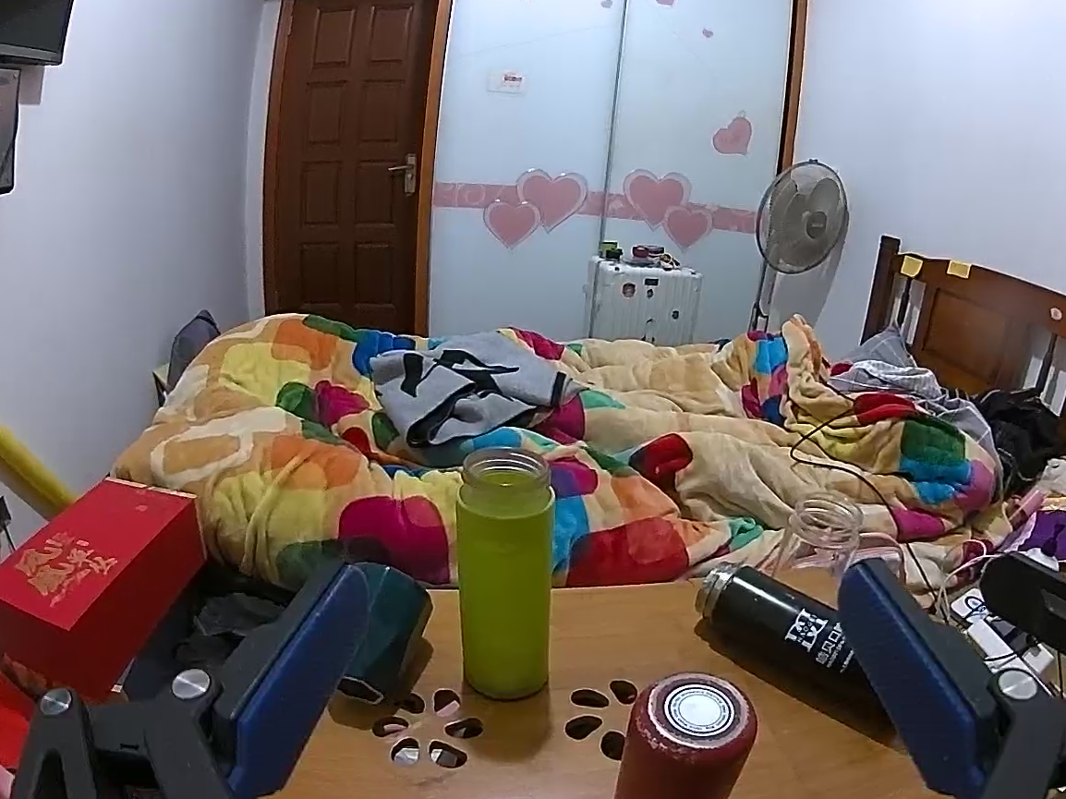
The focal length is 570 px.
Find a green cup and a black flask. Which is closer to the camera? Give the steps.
Green cup: pixel (504, 563), depth ≈ 33.4 cm
Black flask: pixel (791, 628), depth ≈ 40.4 cm
Compare the depths: 33.4 < 40.4
Answer: green cup
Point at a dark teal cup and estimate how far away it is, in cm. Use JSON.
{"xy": [389, 623], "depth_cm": 35.8}
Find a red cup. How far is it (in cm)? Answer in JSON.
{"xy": [684, 767], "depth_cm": 21.3}
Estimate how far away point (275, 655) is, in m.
0.079
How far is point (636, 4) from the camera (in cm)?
195.9
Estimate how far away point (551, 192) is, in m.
2.221
